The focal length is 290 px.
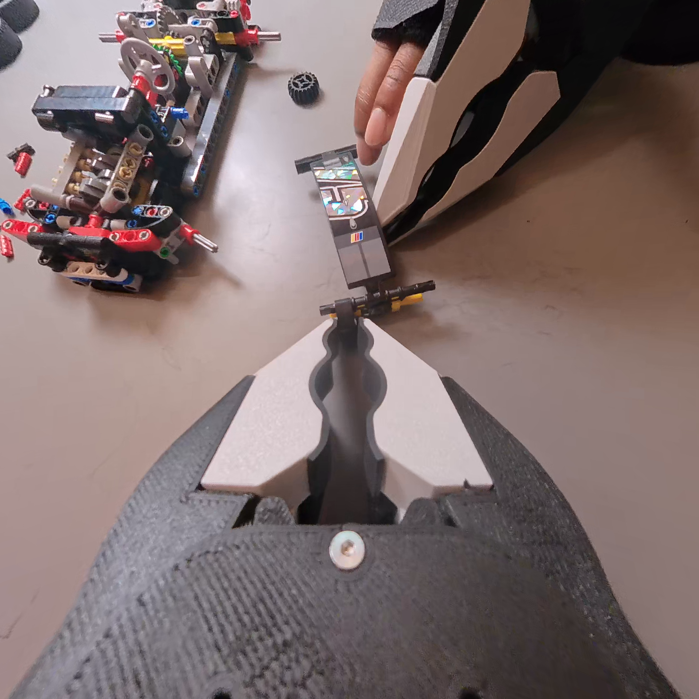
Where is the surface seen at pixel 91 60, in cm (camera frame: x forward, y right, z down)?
(23.2, -20.4, -22.8)

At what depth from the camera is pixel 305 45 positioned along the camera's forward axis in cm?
21.8

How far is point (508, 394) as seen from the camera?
141 millimetres

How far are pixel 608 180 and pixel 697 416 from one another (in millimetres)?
132

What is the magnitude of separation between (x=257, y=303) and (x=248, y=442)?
0.11m

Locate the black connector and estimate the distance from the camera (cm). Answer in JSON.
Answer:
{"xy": [346, 308], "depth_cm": 14.0}

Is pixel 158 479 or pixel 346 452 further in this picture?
pixel 346 452

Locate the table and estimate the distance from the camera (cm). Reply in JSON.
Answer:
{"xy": [529, 340], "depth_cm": 14.7}

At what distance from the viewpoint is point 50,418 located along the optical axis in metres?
0.15

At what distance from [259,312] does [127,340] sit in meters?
0.08

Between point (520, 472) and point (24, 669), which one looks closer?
point (520, 472)

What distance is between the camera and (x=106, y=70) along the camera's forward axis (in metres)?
0.23

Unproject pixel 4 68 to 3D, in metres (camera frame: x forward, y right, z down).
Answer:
(0.237, -0.278, -0.227)

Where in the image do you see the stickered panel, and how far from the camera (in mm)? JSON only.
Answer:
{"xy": [351, 223], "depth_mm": 143}

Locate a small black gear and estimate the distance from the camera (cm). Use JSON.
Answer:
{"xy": [303, 87], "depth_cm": 19.8}

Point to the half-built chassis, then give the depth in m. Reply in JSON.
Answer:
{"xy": [125, 151], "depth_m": 0.153}

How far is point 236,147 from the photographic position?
0.20 meters

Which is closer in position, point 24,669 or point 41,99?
point 24,669

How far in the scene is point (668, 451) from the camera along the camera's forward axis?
129 mm

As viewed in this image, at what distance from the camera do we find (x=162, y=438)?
148mm

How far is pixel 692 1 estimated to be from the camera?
17.2 cm

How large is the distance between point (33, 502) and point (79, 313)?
0.329 ft
